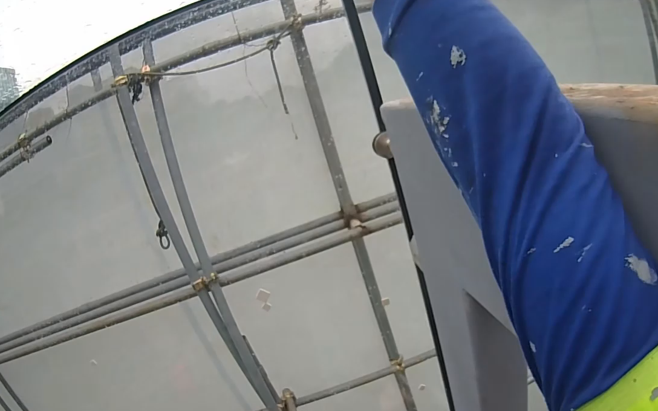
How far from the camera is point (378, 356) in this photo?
2.035 metres

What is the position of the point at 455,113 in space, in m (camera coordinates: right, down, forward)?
(0.069, -0.052, 0.195)

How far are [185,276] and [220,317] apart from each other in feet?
0.780

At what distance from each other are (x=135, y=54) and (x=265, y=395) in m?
1.717

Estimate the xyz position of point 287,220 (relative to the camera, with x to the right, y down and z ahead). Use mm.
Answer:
(-193, 69, 1725)

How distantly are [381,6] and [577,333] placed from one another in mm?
225

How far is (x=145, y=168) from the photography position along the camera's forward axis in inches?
57.99

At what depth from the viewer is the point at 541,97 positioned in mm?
162

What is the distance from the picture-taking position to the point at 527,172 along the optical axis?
0.533 ft

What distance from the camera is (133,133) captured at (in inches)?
56.23

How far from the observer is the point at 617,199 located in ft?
0.482

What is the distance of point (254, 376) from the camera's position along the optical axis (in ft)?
5.343

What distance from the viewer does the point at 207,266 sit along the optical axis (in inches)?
61.12

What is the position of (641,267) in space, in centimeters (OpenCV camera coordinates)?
(14.3, 2.7, 12.5)

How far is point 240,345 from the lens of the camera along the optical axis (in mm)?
1583
